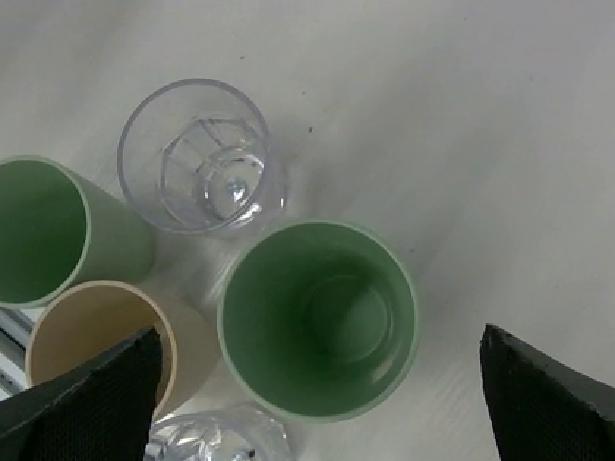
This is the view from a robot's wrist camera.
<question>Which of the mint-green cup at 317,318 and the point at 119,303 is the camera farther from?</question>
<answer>the mint-green cup at 317,318</answer>
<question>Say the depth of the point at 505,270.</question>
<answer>about 0.352 m</answer>
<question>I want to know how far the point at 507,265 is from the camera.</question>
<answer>about 0.352 m</answer>
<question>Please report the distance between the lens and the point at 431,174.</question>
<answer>about 0.369 m</answer>
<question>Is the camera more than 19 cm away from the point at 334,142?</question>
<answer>yes</answer>
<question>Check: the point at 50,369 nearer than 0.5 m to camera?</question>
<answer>yes</answer>
